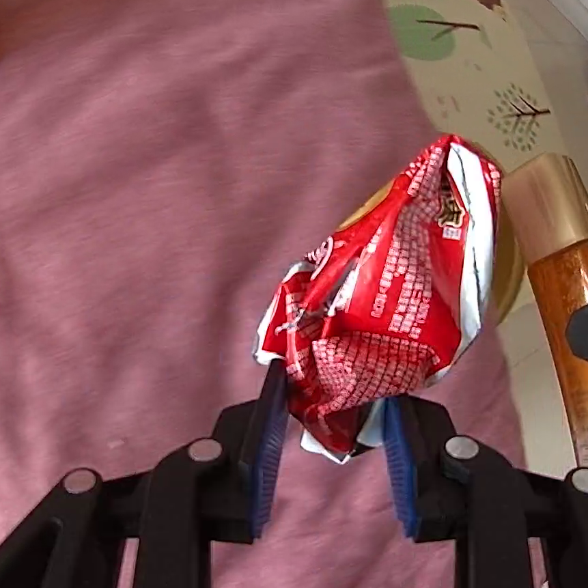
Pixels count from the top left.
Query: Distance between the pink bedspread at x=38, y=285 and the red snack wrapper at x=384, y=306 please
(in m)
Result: 0.130
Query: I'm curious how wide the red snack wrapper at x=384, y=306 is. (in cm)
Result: 4.1
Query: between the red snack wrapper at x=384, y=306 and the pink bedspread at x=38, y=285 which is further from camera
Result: pink bedspread
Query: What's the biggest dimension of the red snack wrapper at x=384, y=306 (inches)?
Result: 2.6
